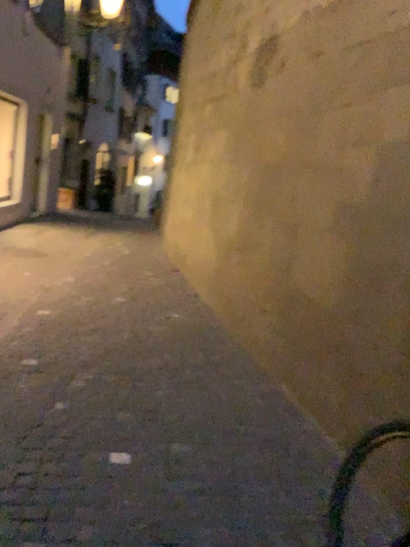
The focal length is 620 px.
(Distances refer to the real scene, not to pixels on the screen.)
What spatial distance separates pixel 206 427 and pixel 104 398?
63 centimetres

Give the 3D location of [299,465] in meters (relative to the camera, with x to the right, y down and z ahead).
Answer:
(0.43, 0.88, 2.90)

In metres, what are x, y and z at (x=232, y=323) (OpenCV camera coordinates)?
(0.21, 0.38, 4.76)

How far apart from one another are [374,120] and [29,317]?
3.13 meters

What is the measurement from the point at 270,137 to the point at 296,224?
0.92m

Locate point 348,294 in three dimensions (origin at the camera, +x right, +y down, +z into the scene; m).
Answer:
(0.70, 0.10, 3.03)

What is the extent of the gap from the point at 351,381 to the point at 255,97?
8.79ft

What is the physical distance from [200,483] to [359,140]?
1781 mm

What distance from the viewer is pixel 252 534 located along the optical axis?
2.34 m

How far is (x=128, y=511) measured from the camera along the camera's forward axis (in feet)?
7.91

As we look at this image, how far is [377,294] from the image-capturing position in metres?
2.77

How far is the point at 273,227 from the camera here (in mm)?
4092

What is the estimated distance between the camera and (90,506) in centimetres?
243

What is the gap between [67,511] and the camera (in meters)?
2.37

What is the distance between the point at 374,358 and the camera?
2744mm

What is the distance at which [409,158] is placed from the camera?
263 cm

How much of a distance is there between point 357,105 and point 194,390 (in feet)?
6.07

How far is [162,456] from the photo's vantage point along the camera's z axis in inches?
113
